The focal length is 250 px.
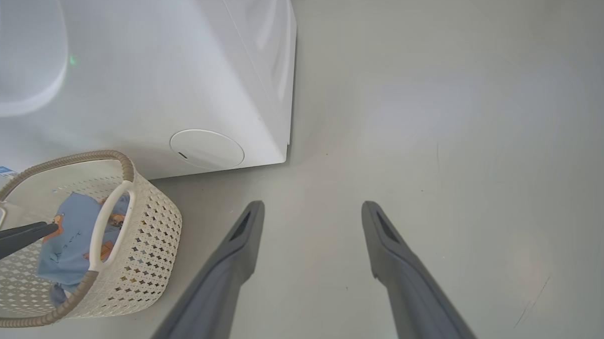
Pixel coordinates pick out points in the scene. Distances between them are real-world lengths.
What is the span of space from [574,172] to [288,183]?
1.275ft

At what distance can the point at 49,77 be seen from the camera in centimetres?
26.3

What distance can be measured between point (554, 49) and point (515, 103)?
0.148 meters

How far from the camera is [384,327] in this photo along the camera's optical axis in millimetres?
275

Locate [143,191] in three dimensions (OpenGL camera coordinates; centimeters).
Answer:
(-21.1, -3.0, -32.5)

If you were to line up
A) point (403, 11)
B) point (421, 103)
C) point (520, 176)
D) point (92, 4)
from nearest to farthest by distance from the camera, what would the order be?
point (92, 4) < point (520, 176) < point (421, 103) < point (403, 11)

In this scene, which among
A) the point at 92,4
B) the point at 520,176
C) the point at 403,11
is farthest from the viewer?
the point at 403,11

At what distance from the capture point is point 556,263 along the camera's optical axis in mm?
258

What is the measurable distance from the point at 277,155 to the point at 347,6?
46.9 centimetres

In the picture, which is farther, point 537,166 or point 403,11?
point 403,11

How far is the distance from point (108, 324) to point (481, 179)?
0.587 meters

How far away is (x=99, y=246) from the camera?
0.823 ft

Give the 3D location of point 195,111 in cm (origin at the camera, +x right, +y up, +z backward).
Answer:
(-13.1, 7.2, -30.1)

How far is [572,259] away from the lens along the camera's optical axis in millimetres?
255

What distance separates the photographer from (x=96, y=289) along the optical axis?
251mm

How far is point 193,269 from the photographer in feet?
1.223

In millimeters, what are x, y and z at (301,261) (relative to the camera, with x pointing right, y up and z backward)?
(0, -127, -335)

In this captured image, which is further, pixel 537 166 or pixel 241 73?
pixel 537 166

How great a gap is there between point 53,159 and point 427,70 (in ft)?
2.108

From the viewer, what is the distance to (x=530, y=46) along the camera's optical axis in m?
0.406

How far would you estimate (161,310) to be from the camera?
35.5 cm

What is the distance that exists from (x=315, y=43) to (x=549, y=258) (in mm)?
553

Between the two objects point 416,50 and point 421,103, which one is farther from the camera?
point 416,50
